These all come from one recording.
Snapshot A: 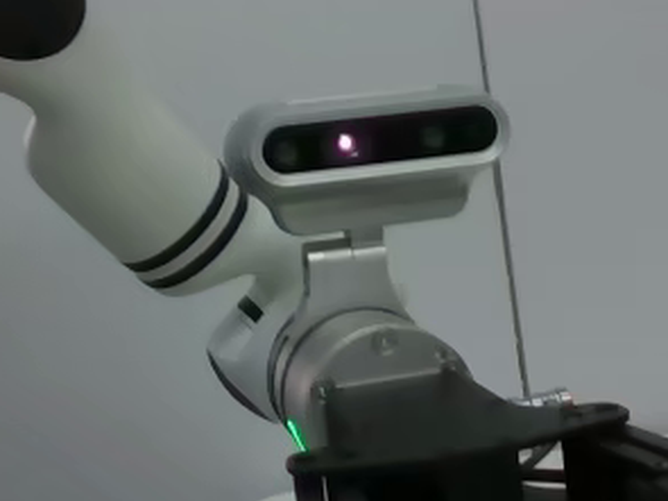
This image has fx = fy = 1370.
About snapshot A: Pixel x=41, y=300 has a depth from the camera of 84.0 centimeters.
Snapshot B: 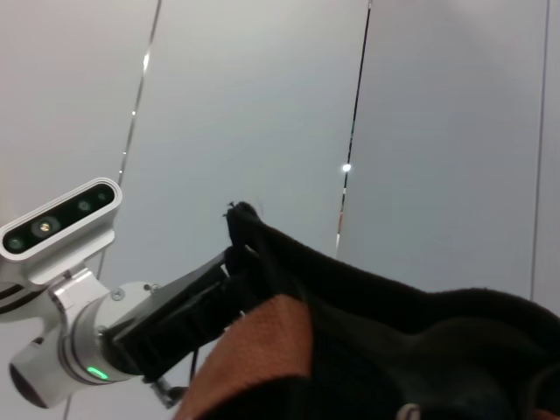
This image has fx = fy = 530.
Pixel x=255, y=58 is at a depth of 89.1 centimeters.
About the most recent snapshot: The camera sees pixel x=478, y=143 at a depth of 73.2 centimeters.
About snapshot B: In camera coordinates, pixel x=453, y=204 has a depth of 75.1 centimeters.
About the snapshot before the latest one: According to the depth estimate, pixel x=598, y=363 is 85.5 centimeters from the camera.
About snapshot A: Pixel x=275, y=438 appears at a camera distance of 85.5 centimeters.
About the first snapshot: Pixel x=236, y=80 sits 82.2 centimeters from the camera.
